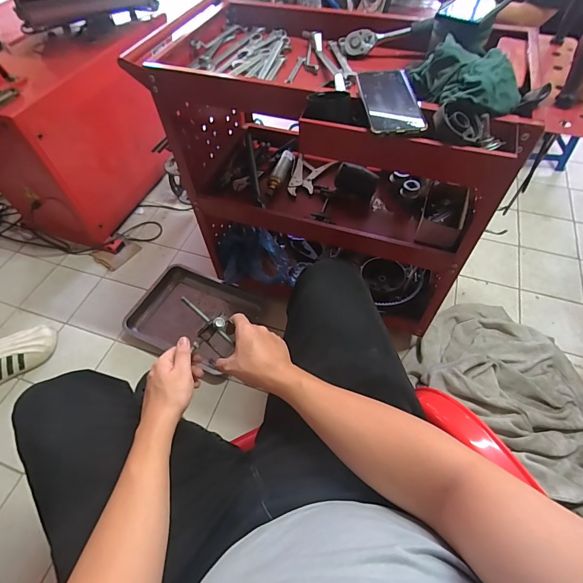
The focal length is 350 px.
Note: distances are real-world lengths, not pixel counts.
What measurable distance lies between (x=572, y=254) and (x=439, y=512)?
1.177 m

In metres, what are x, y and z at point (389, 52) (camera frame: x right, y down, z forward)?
(0.196, -0.477, 0.690)

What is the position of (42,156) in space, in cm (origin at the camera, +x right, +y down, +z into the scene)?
(-69.4, -37.6, 96.6)

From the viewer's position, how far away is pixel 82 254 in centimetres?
125.6

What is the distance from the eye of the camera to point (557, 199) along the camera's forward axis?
4.069 feet

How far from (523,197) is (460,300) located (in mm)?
507

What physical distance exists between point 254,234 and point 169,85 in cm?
46.5

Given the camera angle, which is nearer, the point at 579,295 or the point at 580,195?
the point at 579,295

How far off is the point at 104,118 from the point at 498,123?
3.775ft

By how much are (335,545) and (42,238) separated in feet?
4.807

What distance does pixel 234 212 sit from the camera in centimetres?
85.5

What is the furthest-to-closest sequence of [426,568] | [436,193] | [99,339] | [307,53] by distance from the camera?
[99,339], [436,193], [307,53], [426,568]

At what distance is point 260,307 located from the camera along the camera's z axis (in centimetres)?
111.9

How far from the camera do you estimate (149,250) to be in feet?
4.171

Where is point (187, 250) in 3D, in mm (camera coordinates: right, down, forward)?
(-380, -148, 1261)

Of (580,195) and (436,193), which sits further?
(580,195)

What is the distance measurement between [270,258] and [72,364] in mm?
675

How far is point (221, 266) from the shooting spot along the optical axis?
1042 mm

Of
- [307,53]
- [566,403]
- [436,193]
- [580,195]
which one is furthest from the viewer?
[580,195]

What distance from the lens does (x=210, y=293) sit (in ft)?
3.789

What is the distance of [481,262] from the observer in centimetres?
115.6

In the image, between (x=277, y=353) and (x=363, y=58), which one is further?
(x=363, y=58)

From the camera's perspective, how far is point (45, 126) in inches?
37.36
